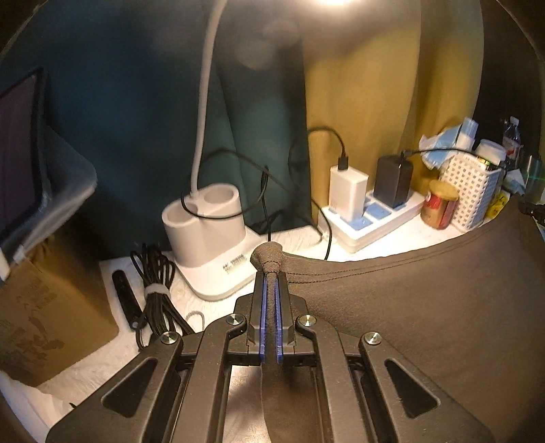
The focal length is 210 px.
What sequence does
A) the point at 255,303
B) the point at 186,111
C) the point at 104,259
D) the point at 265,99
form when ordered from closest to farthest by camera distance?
the point at 255,303 < the point at 186,111 < the point at 265,99 < the point at 104,259

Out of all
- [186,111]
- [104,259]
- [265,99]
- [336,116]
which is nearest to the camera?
[186,111]

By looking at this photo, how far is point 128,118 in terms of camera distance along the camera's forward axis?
139 mm

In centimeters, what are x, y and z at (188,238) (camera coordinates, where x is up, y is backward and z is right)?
(-1.4, -19.9, -8.2)

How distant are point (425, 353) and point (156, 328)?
0.22 metres

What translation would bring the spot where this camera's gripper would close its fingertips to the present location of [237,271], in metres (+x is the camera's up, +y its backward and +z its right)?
(-0.014, -0.087, -0.035)

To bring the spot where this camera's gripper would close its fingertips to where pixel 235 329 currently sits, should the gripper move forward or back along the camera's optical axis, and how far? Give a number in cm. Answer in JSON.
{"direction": "back", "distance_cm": 5.8}

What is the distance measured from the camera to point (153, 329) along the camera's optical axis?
0.15 meters

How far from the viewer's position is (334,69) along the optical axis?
0.17 meters

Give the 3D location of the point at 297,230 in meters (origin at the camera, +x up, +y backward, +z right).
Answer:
(-0.007, -0.281, 0.037)

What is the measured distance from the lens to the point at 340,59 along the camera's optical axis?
0.16 meters

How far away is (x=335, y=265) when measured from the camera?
15.2cm

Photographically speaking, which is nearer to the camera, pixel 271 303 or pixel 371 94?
pixel 271 303

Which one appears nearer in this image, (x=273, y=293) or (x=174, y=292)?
(x=273, y=293)

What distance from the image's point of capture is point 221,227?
0.703 ft

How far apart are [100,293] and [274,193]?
24.9cm

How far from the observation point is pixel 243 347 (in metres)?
0.07

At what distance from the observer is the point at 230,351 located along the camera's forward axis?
2.52 inches

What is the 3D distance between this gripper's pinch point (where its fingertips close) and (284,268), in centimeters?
1.8

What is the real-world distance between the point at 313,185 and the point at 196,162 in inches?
5.73

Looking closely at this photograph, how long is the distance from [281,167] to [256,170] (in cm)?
3.1

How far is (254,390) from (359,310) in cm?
10.1

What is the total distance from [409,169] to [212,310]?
0.980 ft

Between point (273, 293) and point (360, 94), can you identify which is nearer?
point (273, 293)

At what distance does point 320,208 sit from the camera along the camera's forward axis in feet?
0.87

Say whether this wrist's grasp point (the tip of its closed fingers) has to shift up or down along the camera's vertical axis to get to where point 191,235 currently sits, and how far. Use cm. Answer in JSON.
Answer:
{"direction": "up", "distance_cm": 2.4}

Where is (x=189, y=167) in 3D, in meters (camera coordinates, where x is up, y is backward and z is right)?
(0.059, -0.197, -0.082)
